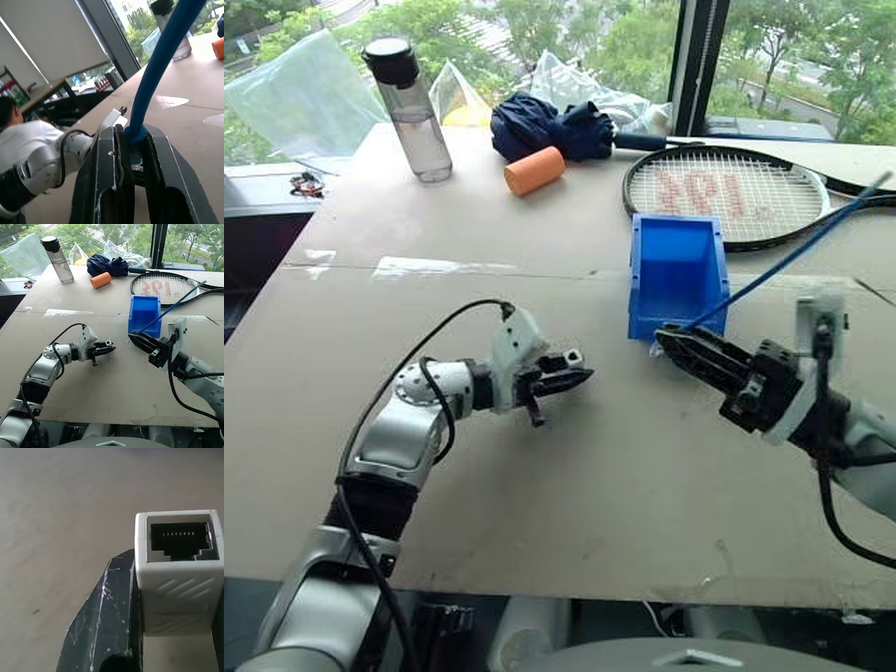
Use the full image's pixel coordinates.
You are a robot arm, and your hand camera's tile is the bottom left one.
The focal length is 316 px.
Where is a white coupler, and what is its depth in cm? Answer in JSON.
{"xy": [179, 563], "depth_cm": 7.0}
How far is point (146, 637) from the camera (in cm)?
9.6
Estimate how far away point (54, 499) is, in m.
0.138
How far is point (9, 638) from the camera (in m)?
0.097
